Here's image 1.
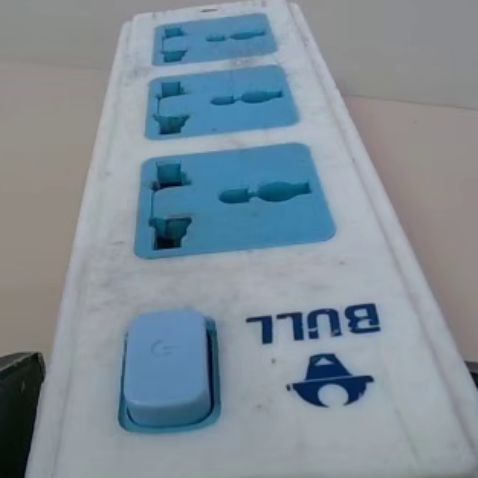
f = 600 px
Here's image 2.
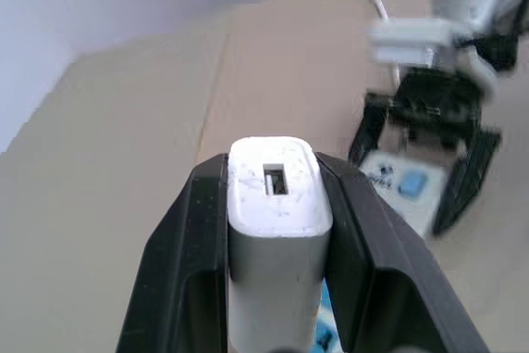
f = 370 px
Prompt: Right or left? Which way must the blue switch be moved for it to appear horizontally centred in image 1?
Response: right

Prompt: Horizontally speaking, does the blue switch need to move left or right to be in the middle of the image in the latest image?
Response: left

